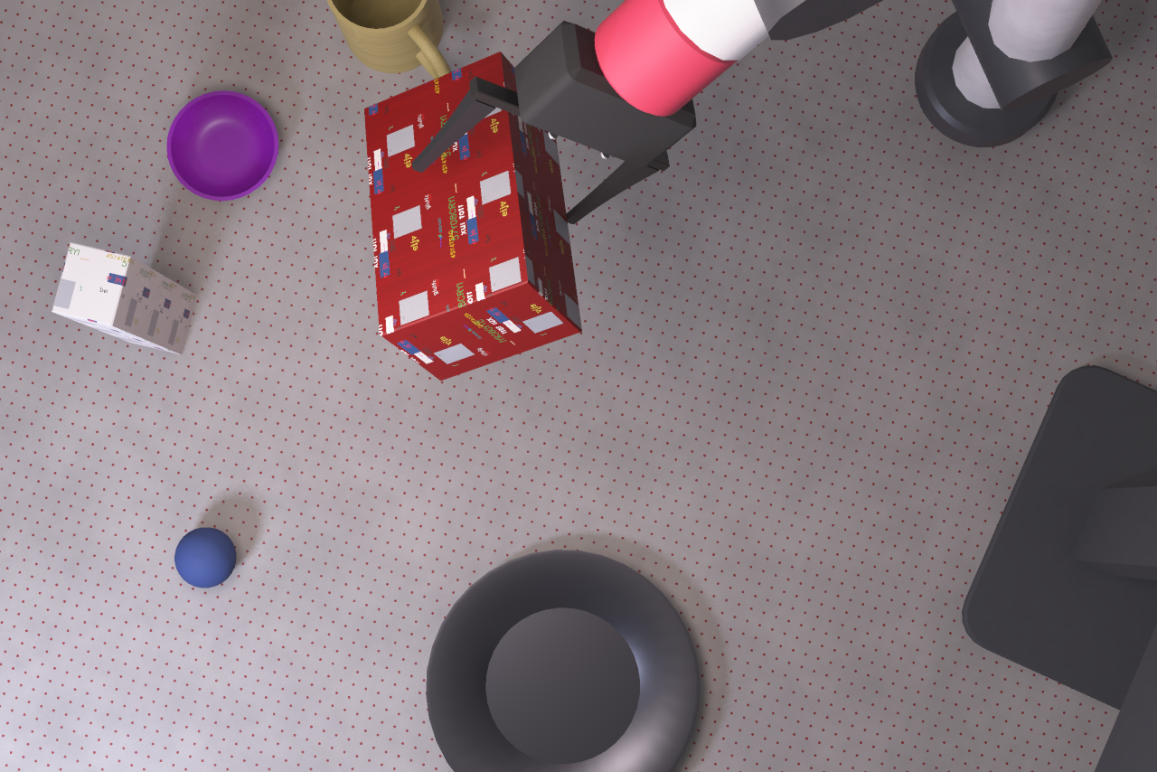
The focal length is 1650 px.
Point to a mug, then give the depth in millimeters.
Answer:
(396, 40), 1137 millimeters

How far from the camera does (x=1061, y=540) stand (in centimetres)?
117.9

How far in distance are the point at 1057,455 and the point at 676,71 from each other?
541 millimetres

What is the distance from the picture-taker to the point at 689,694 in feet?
3.825

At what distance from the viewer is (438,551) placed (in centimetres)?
118.8

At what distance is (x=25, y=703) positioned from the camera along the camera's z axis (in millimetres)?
1179

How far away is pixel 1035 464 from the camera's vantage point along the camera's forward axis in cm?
118.3

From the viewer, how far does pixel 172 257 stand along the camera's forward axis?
1205 millimetres

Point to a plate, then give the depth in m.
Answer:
[562,671], 1.177 m

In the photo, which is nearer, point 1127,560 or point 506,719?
point 1127,560

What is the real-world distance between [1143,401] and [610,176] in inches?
19.72

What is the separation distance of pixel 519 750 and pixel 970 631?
0.331m

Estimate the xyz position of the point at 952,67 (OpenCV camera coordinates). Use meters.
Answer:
(0.267, -0.228, 1.181)

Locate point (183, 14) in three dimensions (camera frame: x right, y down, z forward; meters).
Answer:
(-0.292, -0.274, 1.219)

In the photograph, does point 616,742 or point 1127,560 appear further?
point 616,742

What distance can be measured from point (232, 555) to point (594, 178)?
375 mm

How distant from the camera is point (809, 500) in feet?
3.907

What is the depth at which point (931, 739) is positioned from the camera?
117.7 cm

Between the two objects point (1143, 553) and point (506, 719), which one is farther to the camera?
point (506, 719)
